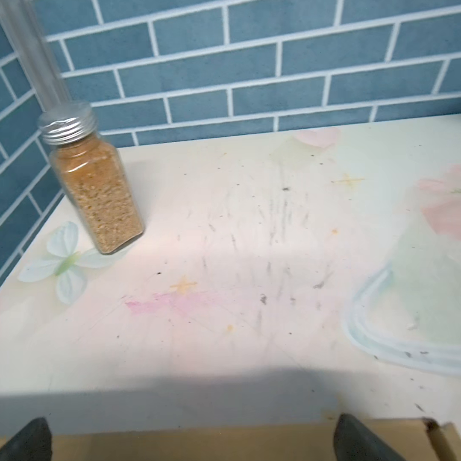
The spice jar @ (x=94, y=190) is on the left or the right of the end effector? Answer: left
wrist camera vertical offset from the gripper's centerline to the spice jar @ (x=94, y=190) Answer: up by 30 millimeters
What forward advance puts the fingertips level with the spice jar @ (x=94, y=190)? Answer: about 178 millimeters
